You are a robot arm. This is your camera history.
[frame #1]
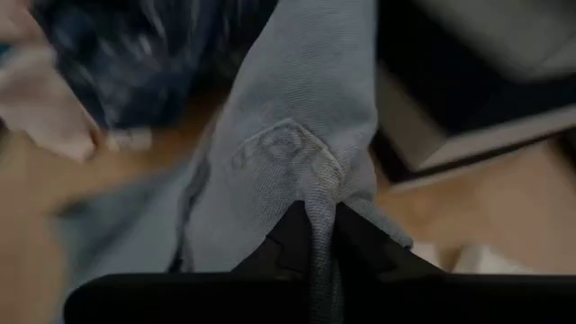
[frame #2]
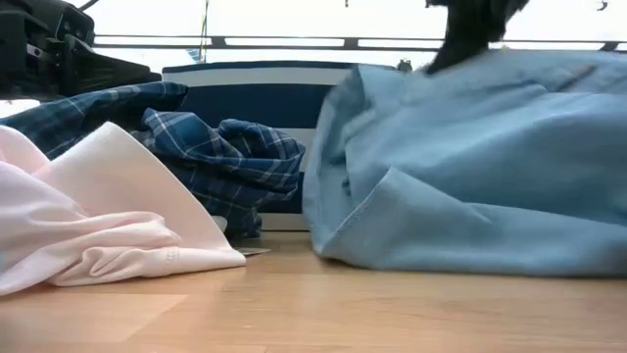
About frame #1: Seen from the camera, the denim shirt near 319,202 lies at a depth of 89 millimetres.
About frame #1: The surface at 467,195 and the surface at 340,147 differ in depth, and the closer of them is the surface at 340,147.
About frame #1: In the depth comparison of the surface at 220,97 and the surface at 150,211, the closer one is the surface at 150,211.
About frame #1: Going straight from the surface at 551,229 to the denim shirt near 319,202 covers 355 millimetres.
